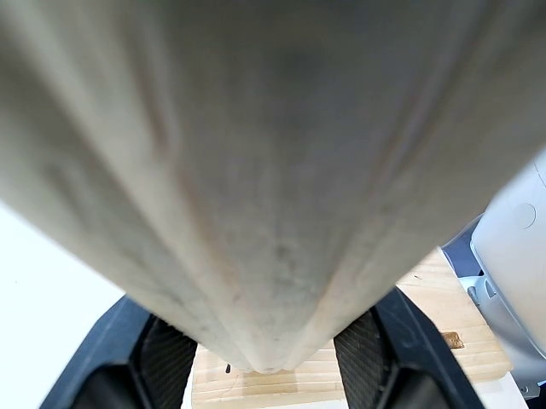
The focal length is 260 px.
What's the camera's distance to pixel (514, 265)?
Options: 1.7 inches | 7.9 inches | 3.6 inches
7.9 inches
What's the z-distance of pixel (350, 125) from the camera?
Options: 0.7 inches | 1.4 inches | 0.3 inches
1.4 inches
How far is pixel (338, 325) from me, looking through this camera?
Options: 5.4 inches | 2.7 inches
2.7 inches
Given pixel (351, 43) and pixel (56, 274), return the one farther from the camera.
Options: pixel (351, 43) | pixel (56, 274)
pixel (56, 274)
Tell me the distance between the camera and pixel (31, 368).
Options: 6.9 inches | 2.4 inches | 11.8 inches | 4.1 inches
6.9 inches
Guess how far pixel (145, 49) is from the lens.
Options: 3.2 inches | 5.2 inches | 1.2 inches | 2.0 inches
1.2 inches
How much distance lies between pixel (338, 325) and pixel (351, 43), point to point?
Options: 0.7 inches | 1.6 inches | 1.1 inches | 2.5 inches
2.5 inches
